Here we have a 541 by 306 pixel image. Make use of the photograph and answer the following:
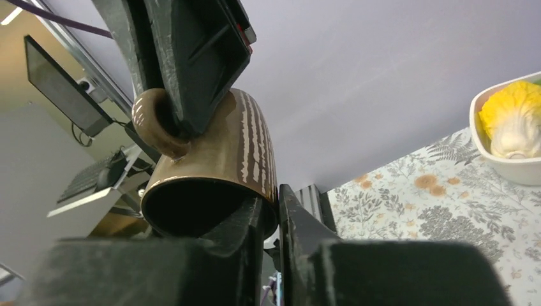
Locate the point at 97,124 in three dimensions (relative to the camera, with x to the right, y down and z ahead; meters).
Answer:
(-0.400, -0.072, 0.624)

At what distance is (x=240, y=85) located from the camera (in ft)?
2.304

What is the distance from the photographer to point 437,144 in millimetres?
692

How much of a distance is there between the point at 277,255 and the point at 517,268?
1.210ft

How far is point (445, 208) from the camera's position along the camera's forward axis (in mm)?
539

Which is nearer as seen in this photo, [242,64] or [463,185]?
[242,64]

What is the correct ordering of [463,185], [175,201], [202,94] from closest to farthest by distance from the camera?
[202,94] → [175,201] → [463,185]

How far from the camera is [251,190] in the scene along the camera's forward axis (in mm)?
123

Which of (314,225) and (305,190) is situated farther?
(305,190)

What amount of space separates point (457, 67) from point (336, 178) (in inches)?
16.21

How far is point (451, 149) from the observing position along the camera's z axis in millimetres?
650

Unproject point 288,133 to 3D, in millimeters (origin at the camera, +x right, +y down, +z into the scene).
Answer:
(41, -62, 762)

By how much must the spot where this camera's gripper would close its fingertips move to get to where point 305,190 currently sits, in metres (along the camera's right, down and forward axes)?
(0.098, 0.086, 0.683)

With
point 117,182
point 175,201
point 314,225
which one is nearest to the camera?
point 314,225

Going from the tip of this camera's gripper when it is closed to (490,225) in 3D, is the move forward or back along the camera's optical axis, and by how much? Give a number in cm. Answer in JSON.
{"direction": "forward", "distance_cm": 31.8}

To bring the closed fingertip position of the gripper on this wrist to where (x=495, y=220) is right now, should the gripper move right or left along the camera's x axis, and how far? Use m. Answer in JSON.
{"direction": "right", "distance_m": 0.383}

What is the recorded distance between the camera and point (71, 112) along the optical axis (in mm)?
662

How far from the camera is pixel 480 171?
55.8 cm

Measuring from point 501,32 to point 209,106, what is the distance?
2.522 ft

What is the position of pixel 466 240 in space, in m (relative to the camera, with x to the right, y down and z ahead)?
(0.332, 0.144, 0.470)

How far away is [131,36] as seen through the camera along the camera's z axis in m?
0.131

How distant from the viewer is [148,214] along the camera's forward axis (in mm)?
138

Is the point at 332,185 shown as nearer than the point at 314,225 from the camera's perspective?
No

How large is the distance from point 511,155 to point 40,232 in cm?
228.5

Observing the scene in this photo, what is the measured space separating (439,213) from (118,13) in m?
0.597

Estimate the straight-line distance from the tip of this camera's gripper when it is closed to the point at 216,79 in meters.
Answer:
0.070

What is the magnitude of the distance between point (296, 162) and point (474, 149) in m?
0.432
